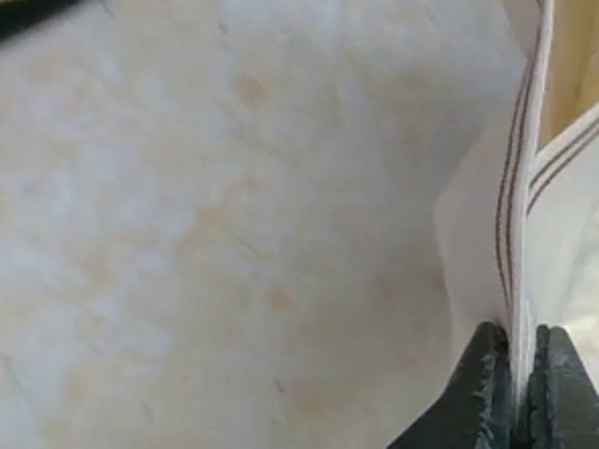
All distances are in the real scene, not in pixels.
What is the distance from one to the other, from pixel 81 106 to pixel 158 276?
95mm

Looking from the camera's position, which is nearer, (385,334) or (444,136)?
(385,334)

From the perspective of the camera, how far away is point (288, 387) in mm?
388

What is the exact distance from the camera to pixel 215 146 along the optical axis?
0.439 meters

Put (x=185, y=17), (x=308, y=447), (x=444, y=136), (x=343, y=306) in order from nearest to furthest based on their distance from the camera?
(x=308, y=447)
(x=343, y=306)
(x=444, y=136)
(x=185, y=17)

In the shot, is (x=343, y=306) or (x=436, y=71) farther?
(x=436, y=71)

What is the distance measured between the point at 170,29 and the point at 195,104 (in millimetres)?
46

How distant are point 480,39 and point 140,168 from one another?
0.187 metres

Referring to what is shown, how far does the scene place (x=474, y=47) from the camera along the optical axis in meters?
0.467

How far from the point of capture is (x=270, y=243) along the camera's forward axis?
0.418 metres

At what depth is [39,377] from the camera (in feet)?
1.290

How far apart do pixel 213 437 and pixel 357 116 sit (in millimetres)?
170

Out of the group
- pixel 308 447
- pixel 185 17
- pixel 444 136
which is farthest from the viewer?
pixel 185 17

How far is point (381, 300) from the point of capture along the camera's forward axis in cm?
40.5

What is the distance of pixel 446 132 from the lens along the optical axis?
0.444 metres

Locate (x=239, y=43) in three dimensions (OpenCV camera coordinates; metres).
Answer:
(-0.028, -0.092, 0.465)

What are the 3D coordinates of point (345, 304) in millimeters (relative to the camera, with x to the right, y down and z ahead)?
(22, 36, 405)

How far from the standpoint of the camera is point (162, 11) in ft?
1.552

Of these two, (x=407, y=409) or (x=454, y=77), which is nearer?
(x=407, y=409)

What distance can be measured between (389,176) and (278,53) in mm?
89

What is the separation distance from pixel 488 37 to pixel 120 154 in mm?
197

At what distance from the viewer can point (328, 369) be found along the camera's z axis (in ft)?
1.282

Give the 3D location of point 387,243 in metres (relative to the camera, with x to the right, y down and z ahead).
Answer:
(0.042, 0.009, 0.417)
